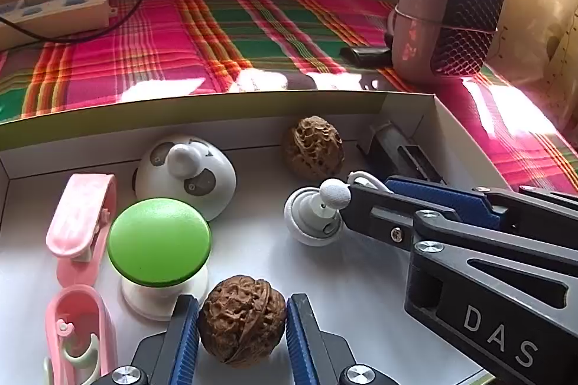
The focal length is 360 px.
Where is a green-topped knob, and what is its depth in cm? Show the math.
Location: (160, 241)
Edges: (107, 243), (210, 243)
Size in the image = 210 − 107 = 103 px
True size ≈ 3.3 cm
Depth = focal length × true size / size in the image = 360 × 3.3 / 103 = 11.5 cm
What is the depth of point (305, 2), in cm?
36.9
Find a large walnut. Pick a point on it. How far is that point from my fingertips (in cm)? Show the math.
Where the fingertips would meet: at (240, 308), depth ≈ 13.1 cm
Large walnut: at (242, 319), depth ≈ 10.7 cm
Ahead = object depth − fingertip depth = 10.7 − 13.1 = -2.4 cm
Right of the fingertips ≈ 0.1 cm
Down from the fingertips ≈ -0.3 cm
Total distance = √(ahead² + right² + down²) = √((-2.4)² + 0.1² + (-0.3)²) = 2.4 cm
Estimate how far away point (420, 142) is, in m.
0.204
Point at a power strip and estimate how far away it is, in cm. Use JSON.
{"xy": [75, 10], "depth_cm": 25.3}
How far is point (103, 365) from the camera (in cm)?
9.7
